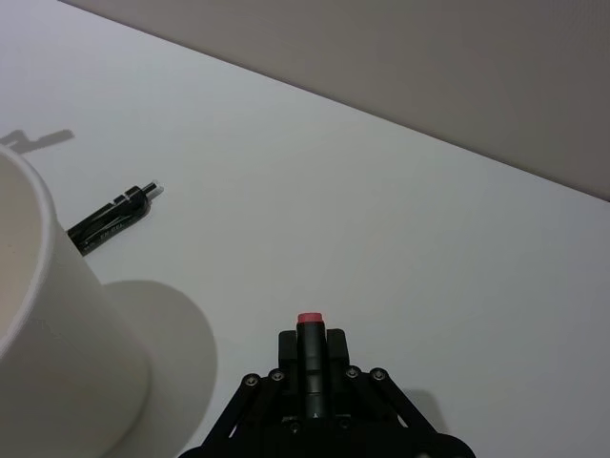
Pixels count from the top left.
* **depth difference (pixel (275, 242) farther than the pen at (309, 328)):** 0.069 m
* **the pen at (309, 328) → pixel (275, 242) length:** 0.078 m
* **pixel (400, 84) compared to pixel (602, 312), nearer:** pixel (602, 312)
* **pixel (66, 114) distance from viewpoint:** 0.271 m
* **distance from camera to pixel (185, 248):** 0.217 m
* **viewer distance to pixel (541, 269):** 0.213 m
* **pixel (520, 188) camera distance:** 0.238 m
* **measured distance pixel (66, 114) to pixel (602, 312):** 0.366 m
